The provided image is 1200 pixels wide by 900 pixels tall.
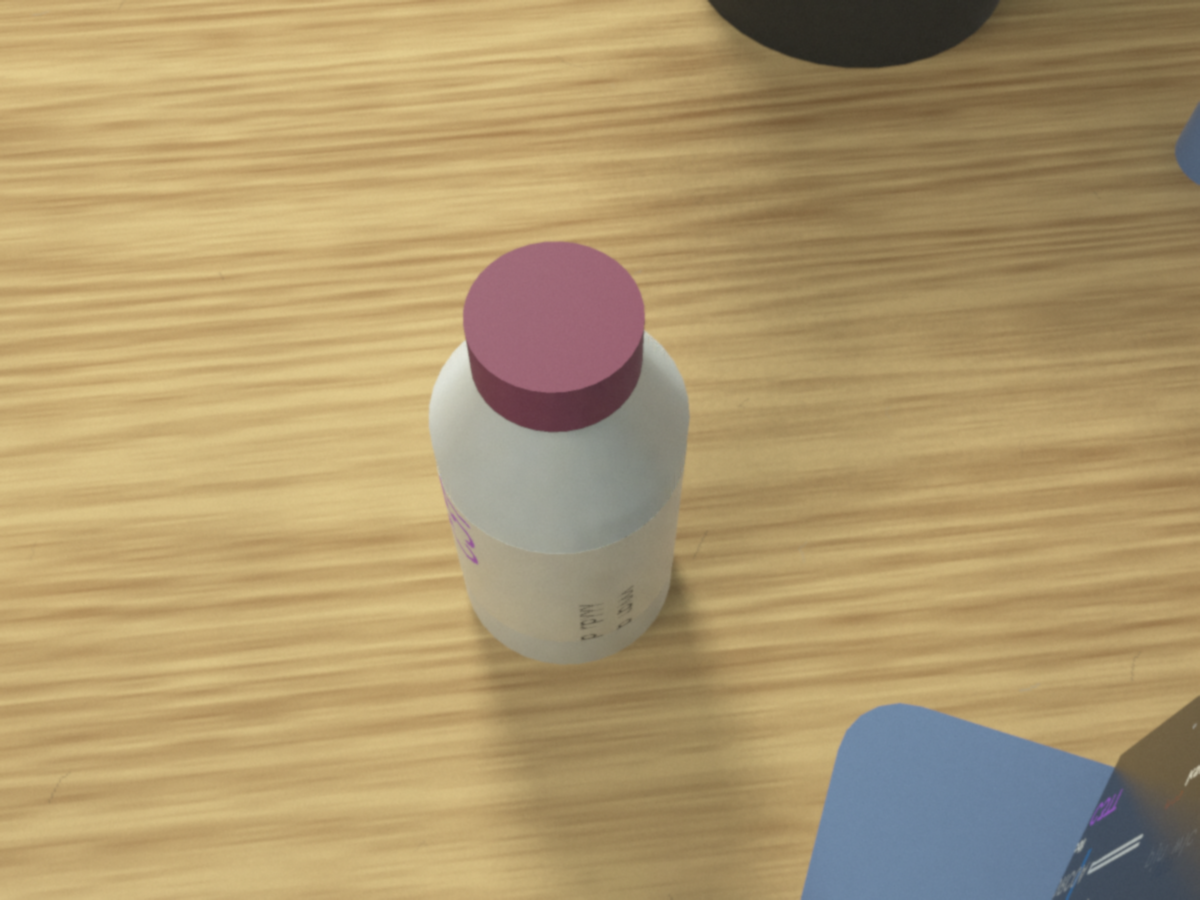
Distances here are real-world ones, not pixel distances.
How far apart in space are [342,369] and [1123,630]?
19.8cm

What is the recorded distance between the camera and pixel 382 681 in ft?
0.95

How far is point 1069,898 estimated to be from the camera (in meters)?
0.25

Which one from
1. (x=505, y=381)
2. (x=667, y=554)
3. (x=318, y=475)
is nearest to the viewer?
(x=505, y=381)

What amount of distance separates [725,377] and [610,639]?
8.0 centimetres

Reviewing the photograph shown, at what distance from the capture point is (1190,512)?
310 millimetres

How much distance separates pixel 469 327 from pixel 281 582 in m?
0.12

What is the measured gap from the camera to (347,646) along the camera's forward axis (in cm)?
29.4

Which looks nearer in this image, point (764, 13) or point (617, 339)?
point (617, 339)

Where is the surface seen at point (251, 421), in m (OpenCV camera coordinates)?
(-0.087, -0.007, 0.322)

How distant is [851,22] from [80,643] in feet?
0.84

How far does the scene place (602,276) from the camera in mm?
216

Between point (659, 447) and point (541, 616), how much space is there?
5.5 cm

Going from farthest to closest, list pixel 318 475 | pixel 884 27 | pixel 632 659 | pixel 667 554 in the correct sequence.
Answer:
pixel 884 27, pixel 318 475, pixel 632 659, pixel 667 554

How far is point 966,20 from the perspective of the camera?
371 mm

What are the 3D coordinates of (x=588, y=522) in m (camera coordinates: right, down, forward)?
(-0.002, 0.013, 0.229)

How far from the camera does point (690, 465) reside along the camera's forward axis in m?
0.32

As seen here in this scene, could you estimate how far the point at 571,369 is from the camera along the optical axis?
207 mm

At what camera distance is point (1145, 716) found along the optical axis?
0.29 meters

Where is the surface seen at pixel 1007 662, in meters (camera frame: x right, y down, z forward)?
(0.092, 0.048, 0.292)

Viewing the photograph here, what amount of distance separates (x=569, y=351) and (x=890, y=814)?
13.3 centimetres

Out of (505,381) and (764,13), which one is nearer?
(505,381)

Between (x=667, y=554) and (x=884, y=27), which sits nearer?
(x=667, y=554)
